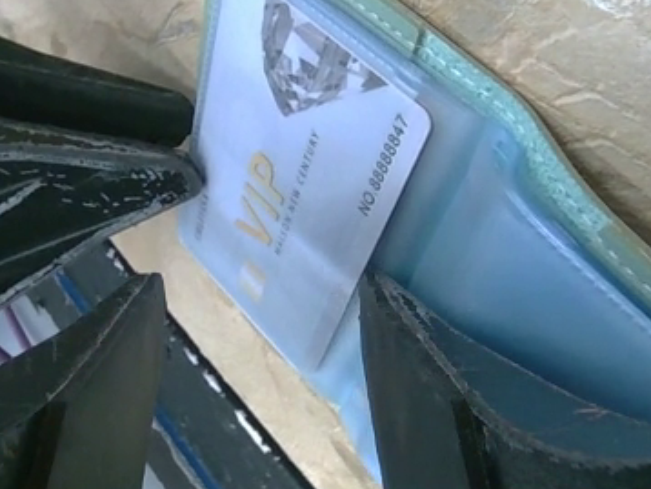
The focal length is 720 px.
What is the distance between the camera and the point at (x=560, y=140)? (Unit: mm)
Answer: 110 mm
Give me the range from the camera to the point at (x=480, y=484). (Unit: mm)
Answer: 72 mm
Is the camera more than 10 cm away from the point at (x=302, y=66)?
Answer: yep
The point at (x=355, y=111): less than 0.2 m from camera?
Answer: yep
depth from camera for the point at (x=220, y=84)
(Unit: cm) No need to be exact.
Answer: 16 cm
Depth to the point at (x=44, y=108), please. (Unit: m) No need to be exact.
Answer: 0.17 m
